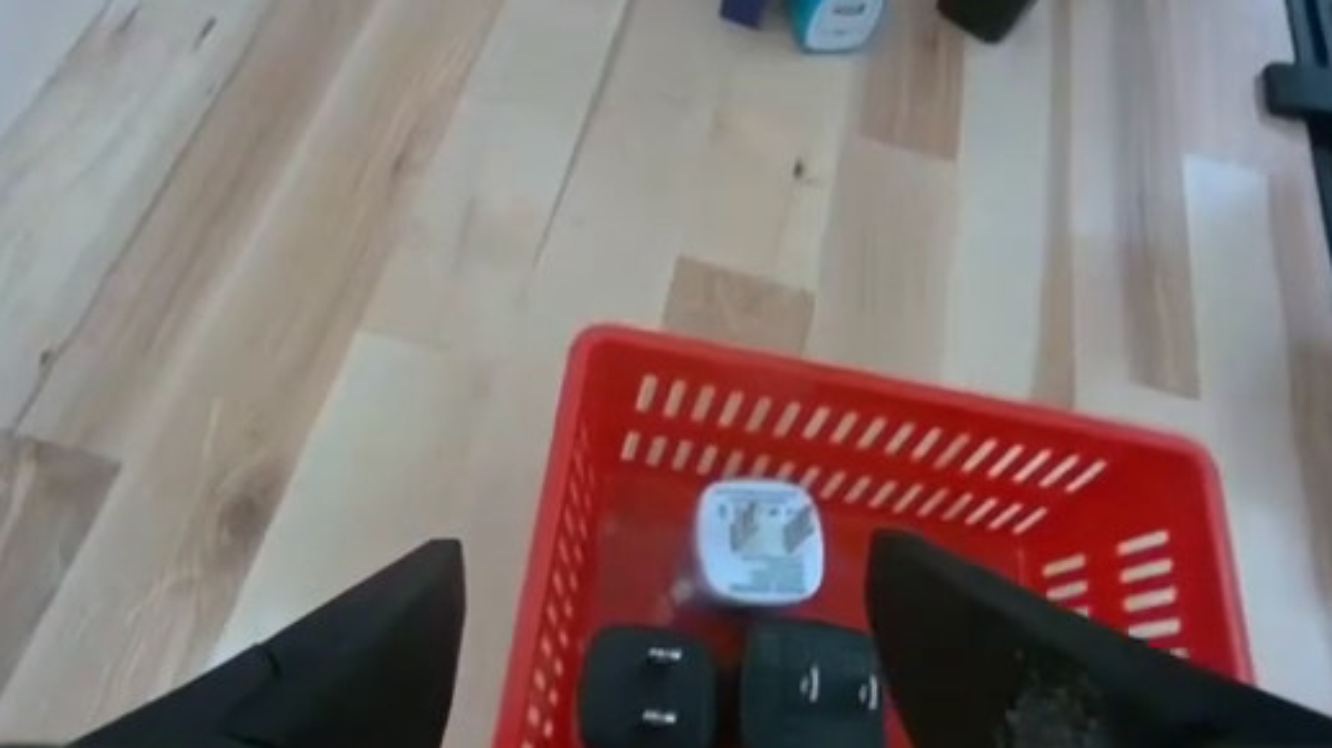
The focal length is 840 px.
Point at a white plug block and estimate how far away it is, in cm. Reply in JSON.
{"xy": [757, 546], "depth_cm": 19.4}
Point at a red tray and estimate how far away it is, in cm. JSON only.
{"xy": [1109, 505], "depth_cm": 20.8}
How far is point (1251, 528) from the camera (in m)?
0.252
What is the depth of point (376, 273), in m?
0.258
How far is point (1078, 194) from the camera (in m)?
0.303
